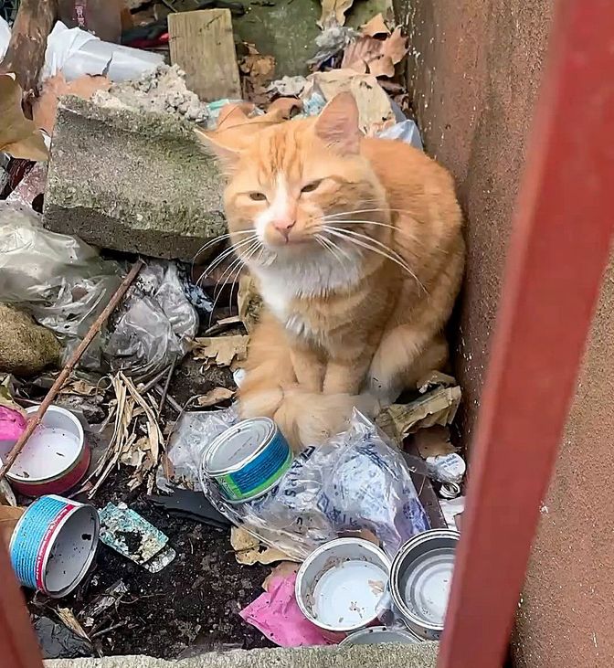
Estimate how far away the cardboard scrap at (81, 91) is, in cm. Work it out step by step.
Edge pixels: (40, 129), (104, 76)
Actual size ≈ 8.6 cm
Size in pixels = √((104 - 40)² + (129 - 76)²) = 83 px
Focal length ≈ 880 px
Depth = focal length × actual size / size in pixels = 880 × 8.6 / 83 = 91.2 cm
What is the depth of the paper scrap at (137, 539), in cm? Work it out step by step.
Edge pixels: (98, 510), (158, 555)
Actual size ≈ 5.7 cm
Size in pixels = √((158 - 98)² + (555 - 510)²) = 75 px
Depth = focal length × actual size / size in pixels = 880 × 5.7 / 75 = 66.9 cm
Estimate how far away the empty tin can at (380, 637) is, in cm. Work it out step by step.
Edge pixels: (340, 642), (421, 640)
Actual size ≈ 5.1 cm
Size in pixels = √((421 - 340)² + (642 - 640)²) = 81 px
Depth = focal length × actual size / size in pixels = 880 × 5.1 / 81 = 55.4 cm
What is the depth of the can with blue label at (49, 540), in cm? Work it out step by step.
Edge pixels: (53, 494), (53, 598)
Actual size ≈ 7.2 cm
Size in pixels = 598 - 494 = 104 px
Depth = focal length × actual size / size in pixels = 880 × 7.2 / 104 = 60.9 cm
